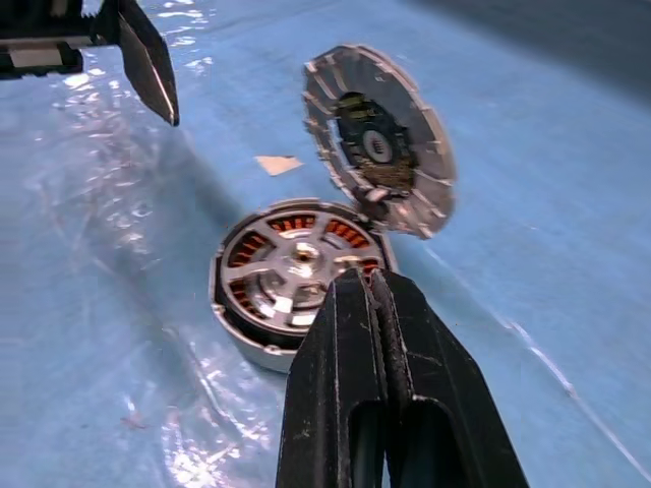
Please tell me whether the spoked rotor at pixel (297, 264) or the spot at (34, 203) is farther from the camera. Format: JSON
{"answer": "spot at (34, 203)"}
How far does the camera sit from the lid at pixel (381, 137)? (in millimeters) Format: JSON
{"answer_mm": 173}
Next: the spot at (205, 244) or the spot at (504, 134), which is closer to the camera? Format: JSON
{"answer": "spot at (205, 244)"}
What distance separates the spot at (280, 371) from the camera? (in millimeters) Format: JSON
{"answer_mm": 198}
What's the spatial distance between the spot at (513, 270) and the lid at pixel (381, 137)? (in millimeters) Format: JSON
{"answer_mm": 123}
What distance separates the spot at (84, 253) from the spoked rotor at pixel (297, 264)? (in millimeters) Format: JSON
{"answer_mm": 145}
For this image, determine the depth of the spot at (513, 270). (in millimeters) Format: JSON
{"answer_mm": 235}
Is the spot at (52, 472) more in the foreground than the spot at (84, 253)? Format: JSON
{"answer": true}
